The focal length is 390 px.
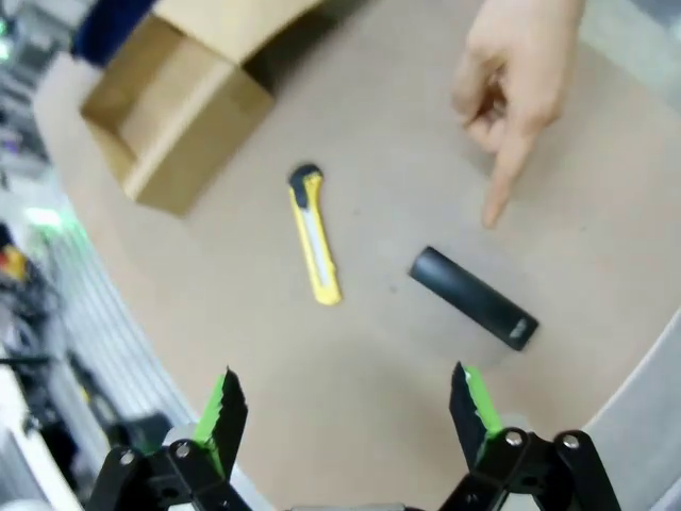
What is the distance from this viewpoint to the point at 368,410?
34.7 cm

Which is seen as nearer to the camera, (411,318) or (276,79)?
(411,318)

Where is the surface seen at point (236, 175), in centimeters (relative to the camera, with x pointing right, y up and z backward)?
(-11.9, 10.1, -42.5)

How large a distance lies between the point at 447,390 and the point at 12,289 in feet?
3.607

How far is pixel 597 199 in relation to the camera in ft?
0.964

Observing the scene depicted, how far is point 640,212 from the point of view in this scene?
0.911 feet

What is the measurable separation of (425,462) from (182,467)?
0.298 meters

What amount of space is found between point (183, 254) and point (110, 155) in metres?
0.162

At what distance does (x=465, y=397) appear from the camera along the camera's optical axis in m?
0.119

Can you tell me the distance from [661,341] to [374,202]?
310mm

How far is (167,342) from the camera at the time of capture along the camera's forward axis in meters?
0.435

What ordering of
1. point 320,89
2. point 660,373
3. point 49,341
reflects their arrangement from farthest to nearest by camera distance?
1. point 49,341
2. point 320,89
3. point 660,373

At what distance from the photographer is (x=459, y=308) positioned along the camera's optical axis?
0.963ft

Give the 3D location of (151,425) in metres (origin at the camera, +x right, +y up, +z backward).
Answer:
(-0.318, -0.271, -0.559)

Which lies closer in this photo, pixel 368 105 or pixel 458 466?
pixel 458 466

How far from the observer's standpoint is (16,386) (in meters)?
0.629

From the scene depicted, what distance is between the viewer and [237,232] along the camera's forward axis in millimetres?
415
